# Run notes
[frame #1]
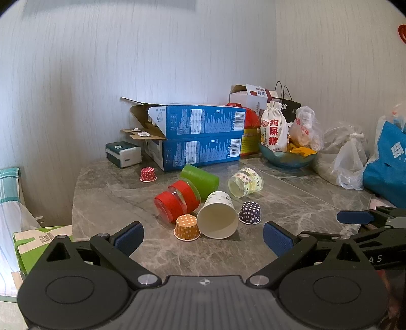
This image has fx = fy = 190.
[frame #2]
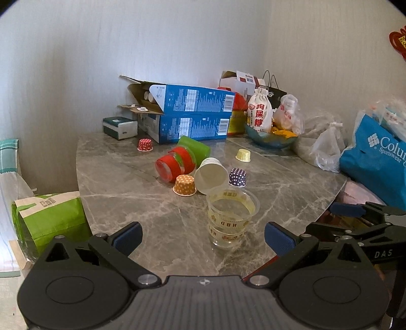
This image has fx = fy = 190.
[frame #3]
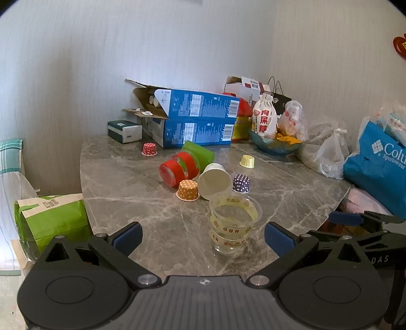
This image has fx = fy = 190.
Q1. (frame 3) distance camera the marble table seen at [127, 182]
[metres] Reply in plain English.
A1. Depth: 0.419 meters.

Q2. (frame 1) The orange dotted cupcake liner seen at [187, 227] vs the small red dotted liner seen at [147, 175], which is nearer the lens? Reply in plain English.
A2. Should be the orange dotted cupcake liner.

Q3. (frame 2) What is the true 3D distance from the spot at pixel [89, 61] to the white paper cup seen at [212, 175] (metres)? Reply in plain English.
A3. Looks like 0.676 meters.

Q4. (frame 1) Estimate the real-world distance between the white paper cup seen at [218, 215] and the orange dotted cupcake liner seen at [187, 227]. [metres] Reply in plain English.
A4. Around 0.055 meters, point to point.

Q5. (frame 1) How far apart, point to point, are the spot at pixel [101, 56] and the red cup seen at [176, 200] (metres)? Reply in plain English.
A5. Roughly 0.646 meters in a straight line.

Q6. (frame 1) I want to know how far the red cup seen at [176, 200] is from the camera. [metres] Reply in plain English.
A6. Around 0.349 meters.

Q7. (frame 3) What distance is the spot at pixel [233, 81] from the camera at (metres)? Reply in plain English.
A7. The camera is 0.951 meters from the spot at pixel [233, 81].

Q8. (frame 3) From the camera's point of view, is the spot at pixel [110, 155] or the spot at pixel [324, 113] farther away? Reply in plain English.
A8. The spot at pixel [324, 113] is further.

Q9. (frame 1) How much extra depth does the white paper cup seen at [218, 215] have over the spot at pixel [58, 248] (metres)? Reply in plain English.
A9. The white paper cup seen at [218, 215] sits 0.243 meters further back.

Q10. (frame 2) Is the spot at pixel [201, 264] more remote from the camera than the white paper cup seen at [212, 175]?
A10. no

